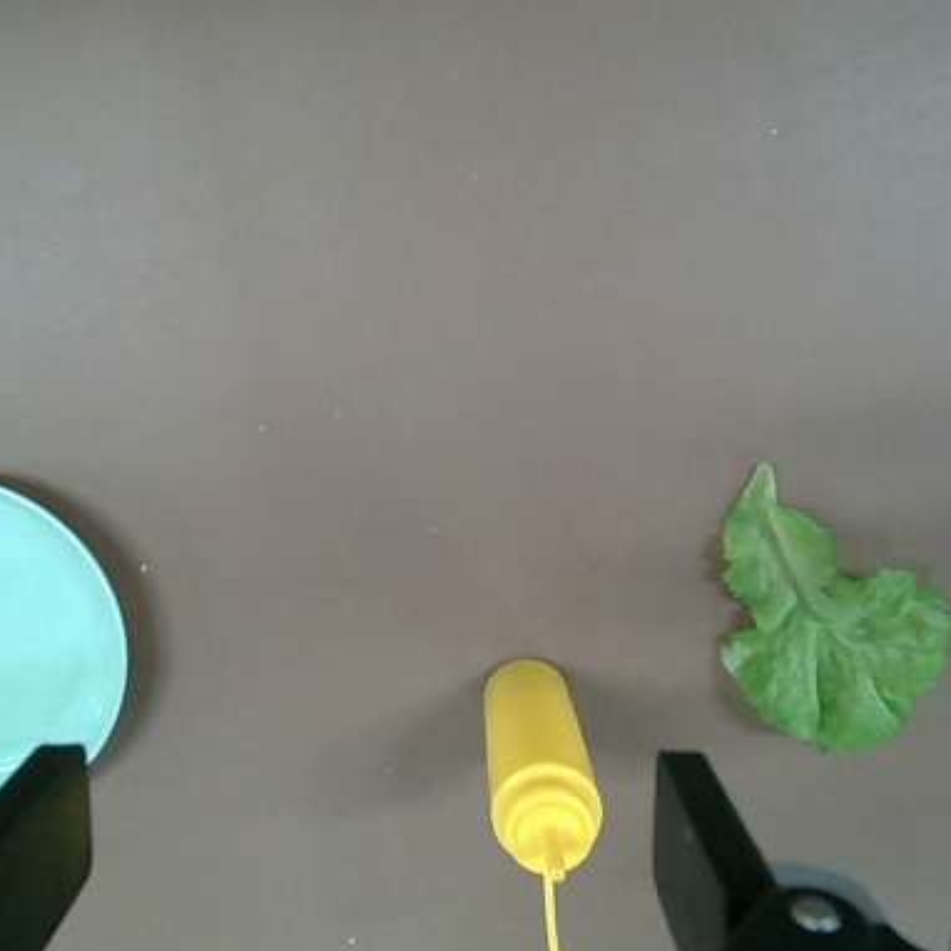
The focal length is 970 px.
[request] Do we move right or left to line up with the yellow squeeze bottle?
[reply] right
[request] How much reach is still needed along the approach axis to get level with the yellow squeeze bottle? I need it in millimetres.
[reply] 239 mm
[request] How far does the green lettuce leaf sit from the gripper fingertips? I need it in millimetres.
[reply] 440 mm
